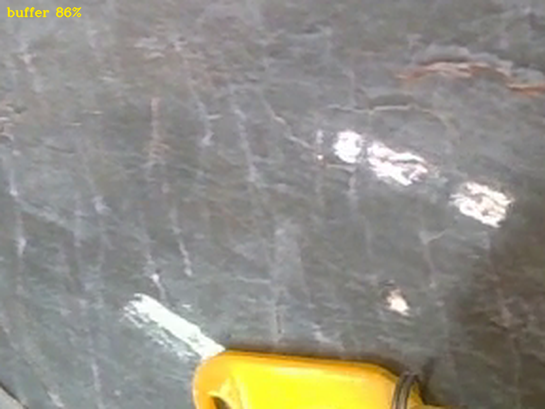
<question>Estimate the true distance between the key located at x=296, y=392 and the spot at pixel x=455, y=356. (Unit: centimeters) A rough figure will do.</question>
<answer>about 3 cm</answer>
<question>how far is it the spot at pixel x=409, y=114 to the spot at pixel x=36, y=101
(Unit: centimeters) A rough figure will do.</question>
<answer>about 8 cm</answer>
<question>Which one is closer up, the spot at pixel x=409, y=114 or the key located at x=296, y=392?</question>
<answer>the spot at pixel x=409, y=114</answer>
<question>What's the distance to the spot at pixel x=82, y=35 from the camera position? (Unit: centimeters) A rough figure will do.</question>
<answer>about 13 cm</answer>
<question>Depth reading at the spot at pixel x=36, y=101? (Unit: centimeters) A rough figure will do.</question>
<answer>about 15 cm</answer>
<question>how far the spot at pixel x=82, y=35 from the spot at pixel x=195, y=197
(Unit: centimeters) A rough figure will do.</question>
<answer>about 4 cm</answer>
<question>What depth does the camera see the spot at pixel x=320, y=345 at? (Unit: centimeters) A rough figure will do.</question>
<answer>about 12 cm</answer>
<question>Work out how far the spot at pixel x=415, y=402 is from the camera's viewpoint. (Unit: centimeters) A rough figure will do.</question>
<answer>about 11 cm</answer>
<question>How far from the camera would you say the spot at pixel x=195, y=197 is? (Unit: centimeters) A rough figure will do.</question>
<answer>about 13 cm</answer>
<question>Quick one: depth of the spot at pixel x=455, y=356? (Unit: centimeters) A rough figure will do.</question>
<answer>about 10 cm</answer>
